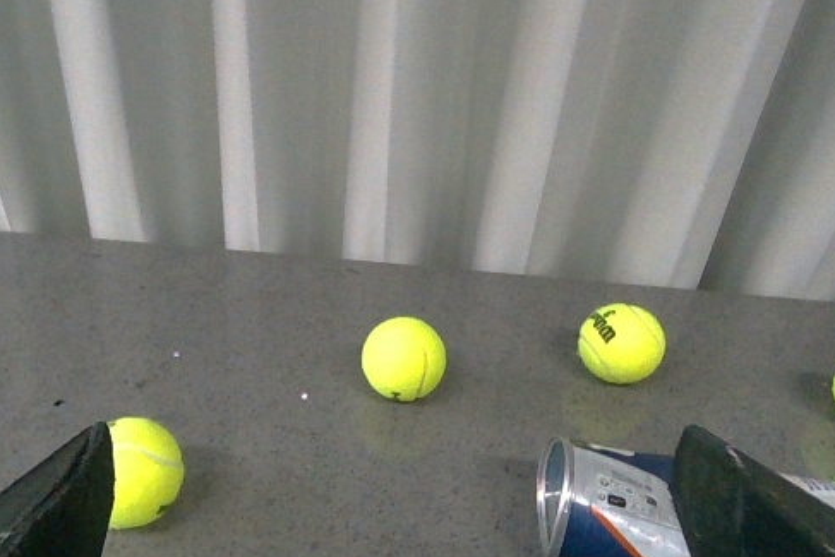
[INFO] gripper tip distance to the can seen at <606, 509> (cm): 35.0
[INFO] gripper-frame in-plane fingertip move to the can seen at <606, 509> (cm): 15.6 to the right, then 23.2 down
